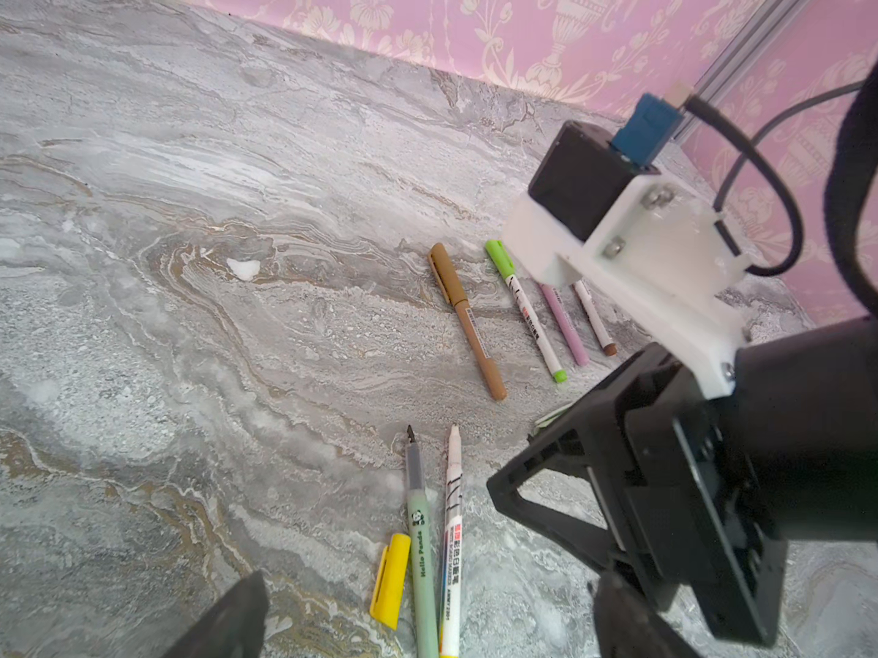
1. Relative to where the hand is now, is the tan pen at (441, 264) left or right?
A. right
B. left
A. right
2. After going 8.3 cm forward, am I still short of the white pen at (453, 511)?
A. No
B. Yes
B. Yes
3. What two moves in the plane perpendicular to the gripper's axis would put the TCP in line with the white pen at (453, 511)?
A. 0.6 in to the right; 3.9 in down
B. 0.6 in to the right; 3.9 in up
A. 0.6 in to the right; 3.9 in down
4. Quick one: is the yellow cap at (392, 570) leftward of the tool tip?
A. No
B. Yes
B. Yes
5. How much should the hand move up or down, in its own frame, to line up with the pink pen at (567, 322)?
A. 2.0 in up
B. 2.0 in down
B. 2.0 in down
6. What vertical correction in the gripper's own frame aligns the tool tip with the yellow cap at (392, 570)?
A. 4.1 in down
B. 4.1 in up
A. 4.1 in down
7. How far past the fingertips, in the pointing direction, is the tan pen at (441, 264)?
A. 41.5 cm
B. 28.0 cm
B. 28.0 cm
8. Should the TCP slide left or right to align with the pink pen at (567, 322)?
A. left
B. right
B. right
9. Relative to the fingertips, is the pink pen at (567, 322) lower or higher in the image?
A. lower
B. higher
B. higher
